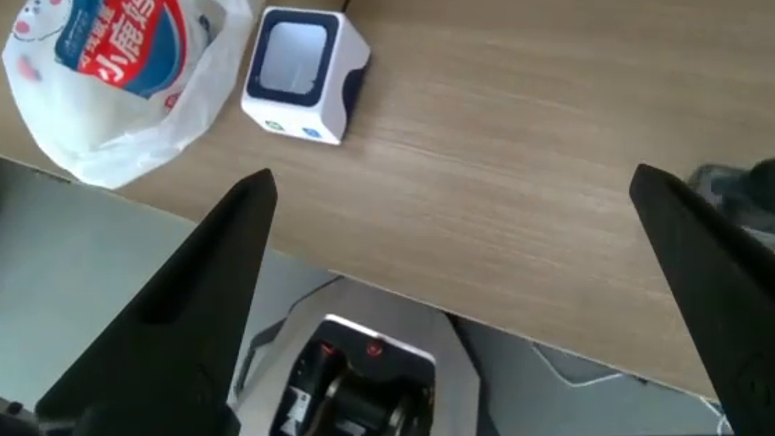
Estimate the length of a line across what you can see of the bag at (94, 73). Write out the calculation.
True size: about 23.1 cm
Opposite edges: (7, 73), (236, 73)
Size in pixels = 236 - 7 = 229 px
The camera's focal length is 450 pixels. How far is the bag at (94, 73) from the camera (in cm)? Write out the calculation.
Distance = focal length * true size / size in pixels = 450 * 23.1 / 229 = 45.4 cm
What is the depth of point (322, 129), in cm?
41.4
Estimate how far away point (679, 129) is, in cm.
36.3
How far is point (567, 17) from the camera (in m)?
0.417
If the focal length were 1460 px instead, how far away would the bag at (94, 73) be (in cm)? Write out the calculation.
Distance = focal length * true size / size in pixels = 1460 * 23.1 / 229 = 147.3 cm
